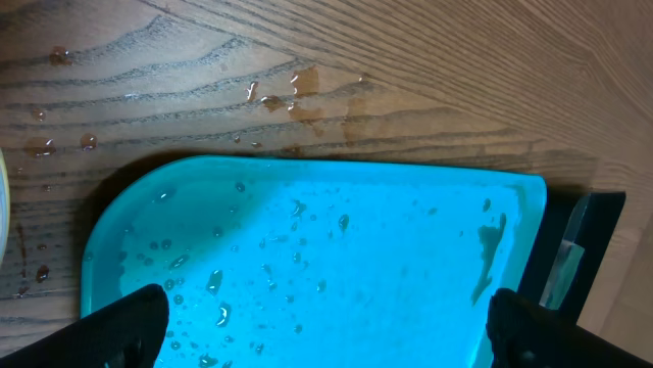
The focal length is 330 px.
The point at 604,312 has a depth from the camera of 31 inches.
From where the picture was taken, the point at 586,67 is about 15 inches away.
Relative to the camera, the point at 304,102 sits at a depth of 7 inches.
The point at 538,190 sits 14 inches from the camera.
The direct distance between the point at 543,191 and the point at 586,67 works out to 6 inches.
